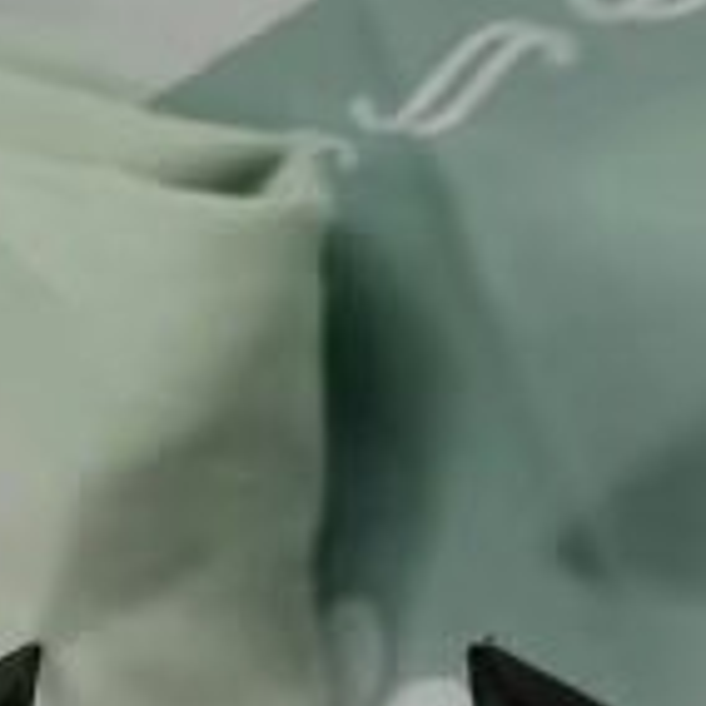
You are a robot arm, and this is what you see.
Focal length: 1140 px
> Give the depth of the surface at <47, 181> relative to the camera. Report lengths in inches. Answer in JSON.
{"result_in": 7.5}
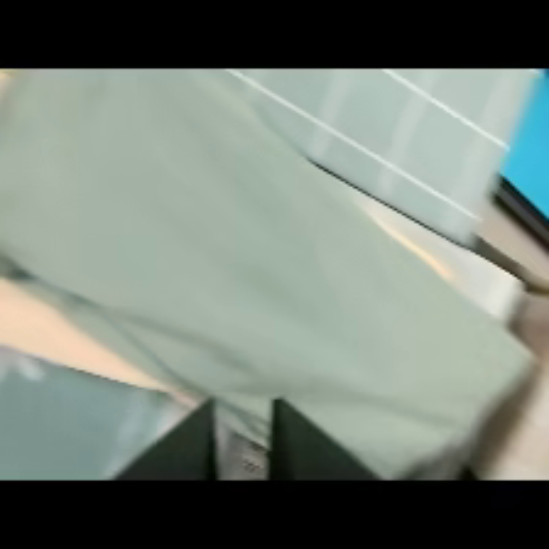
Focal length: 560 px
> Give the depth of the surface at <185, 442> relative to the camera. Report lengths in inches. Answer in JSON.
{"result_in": 6.0}
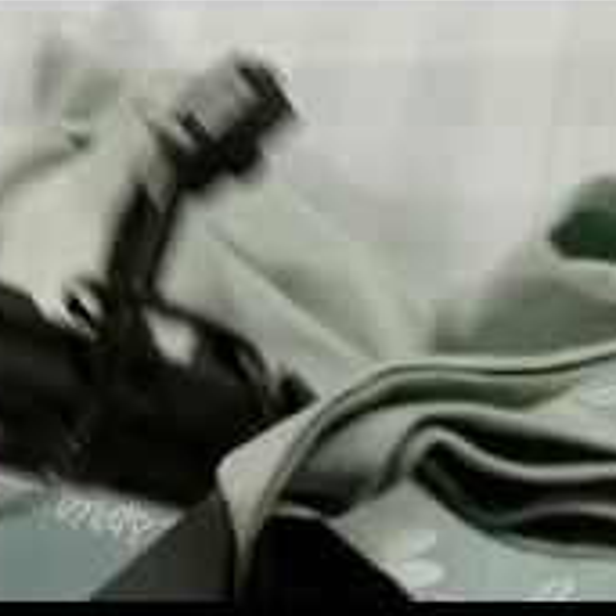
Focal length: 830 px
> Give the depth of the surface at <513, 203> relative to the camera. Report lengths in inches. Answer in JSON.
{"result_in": 18.5}
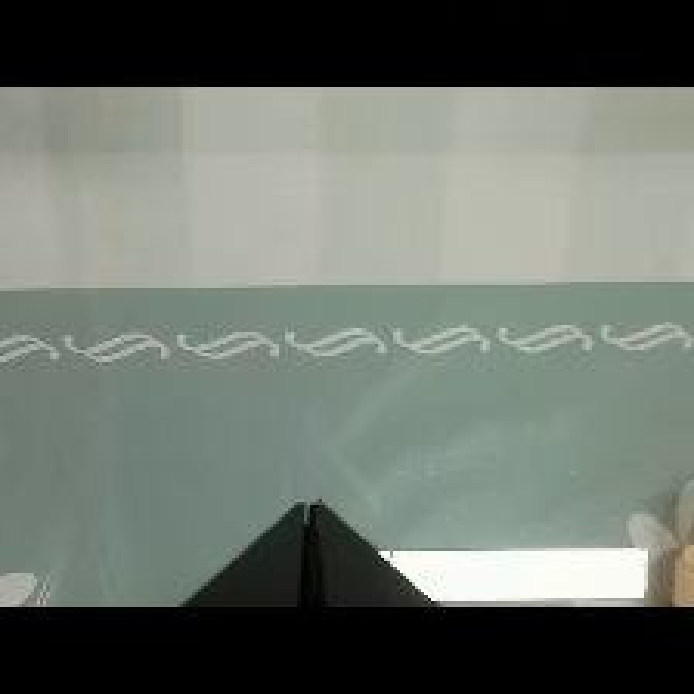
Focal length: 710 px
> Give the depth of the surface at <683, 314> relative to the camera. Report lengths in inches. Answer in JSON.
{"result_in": 10.6}
